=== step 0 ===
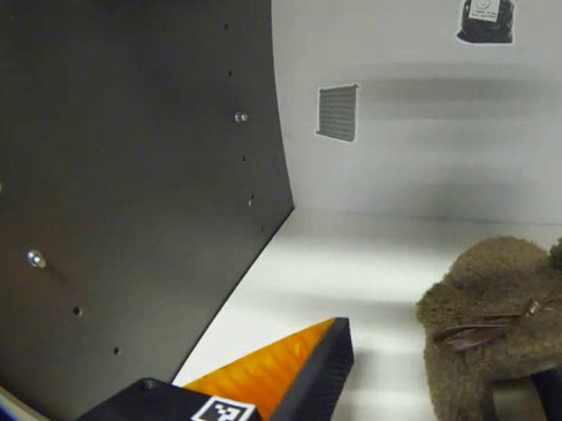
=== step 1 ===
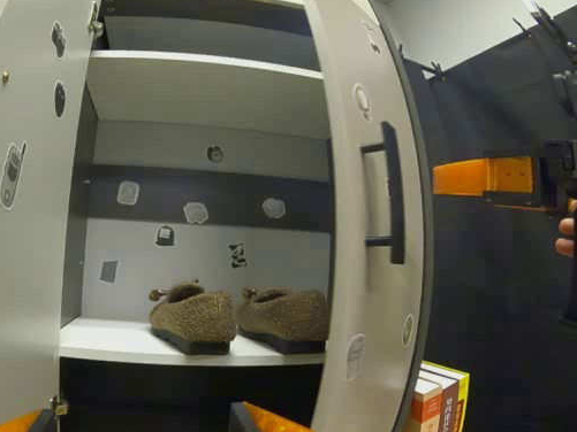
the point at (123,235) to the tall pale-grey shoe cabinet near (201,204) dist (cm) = 17
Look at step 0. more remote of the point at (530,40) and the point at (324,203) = point at (324,203)
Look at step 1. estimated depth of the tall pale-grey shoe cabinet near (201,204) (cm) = 74
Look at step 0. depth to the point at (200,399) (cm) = 9
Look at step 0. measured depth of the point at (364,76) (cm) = 24
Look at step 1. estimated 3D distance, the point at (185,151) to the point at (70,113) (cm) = 37
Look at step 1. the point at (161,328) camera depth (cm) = 48
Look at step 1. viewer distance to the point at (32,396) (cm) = 26
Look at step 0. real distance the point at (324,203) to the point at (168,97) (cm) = 18
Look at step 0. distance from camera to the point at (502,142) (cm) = 22
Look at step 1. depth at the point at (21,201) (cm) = 24
